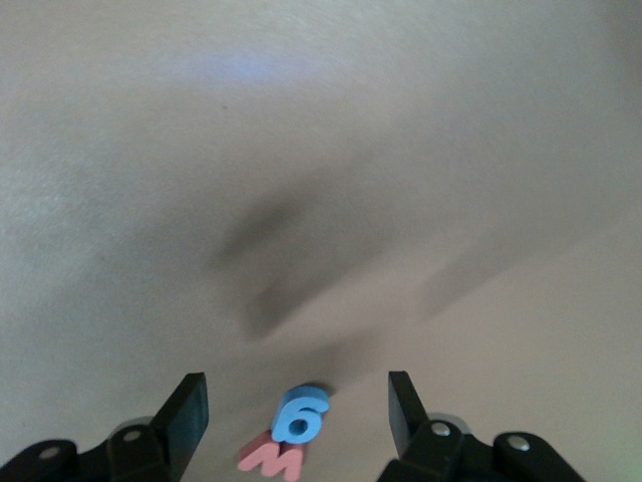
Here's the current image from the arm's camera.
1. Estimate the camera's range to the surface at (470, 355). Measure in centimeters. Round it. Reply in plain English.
Along the camera's viewing axis, the surface at (470, 355) is 21 cm out.
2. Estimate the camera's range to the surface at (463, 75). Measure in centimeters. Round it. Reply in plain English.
Along the camera's viewing axis, the surface at (463, 75) is 15 cm out.
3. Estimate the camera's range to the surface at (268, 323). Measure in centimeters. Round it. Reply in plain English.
Along the camera's viewing axis, the surface at (268, 323) is 18 cm out.
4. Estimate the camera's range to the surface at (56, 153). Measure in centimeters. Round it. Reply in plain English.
Along the camera's viewing axis, the surface at (56, 153) is 14 cm out.
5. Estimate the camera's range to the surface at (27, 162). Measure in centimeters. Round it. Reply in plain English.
Along the camera's viewing axis, the surface at (27, 162) is 14 cm out.
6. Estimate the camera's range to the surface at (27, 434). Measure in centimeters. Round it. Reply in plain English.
Along the camera's viewing axis, the surface at (27, 434) is 19 cm out.
